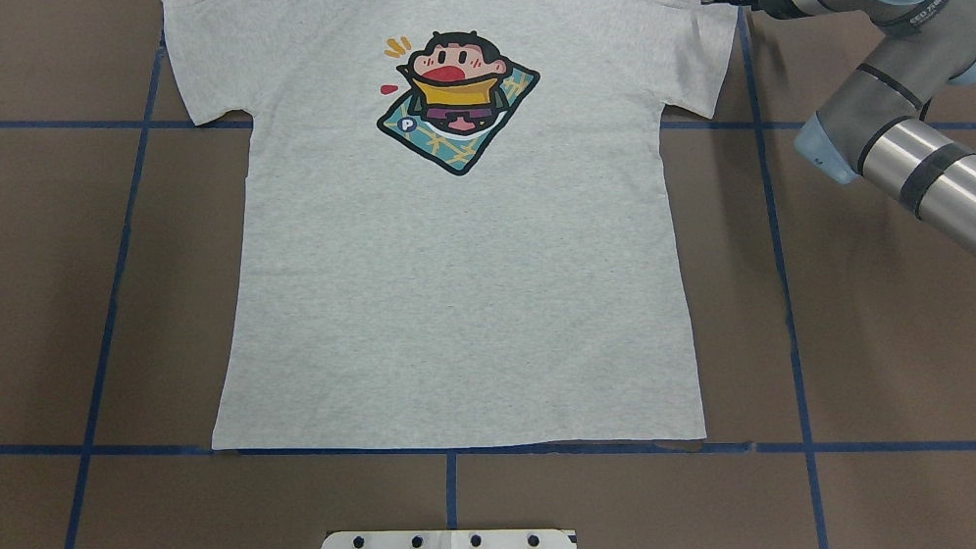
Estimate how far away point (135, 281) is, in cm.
82.0
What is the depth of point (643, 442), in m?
0.762
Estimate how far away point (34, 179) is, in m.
0.862
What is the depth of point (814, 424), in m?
0.769
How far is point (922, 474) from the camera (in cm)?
75.9
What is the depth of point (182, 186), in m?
0.862
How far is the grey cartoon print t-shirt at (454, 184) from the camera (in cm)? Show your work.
Opposite edges: (242, 190), (665, 179)
Real size ≈ 53.0 cm
Apparent size = √((665 - 242)² + (190 - 179)²) = 423 px
Focal length ≈ 690 px
Depth = focal length × real size / apparent size = 690 × 53.0 / 423 = 86.5 cm
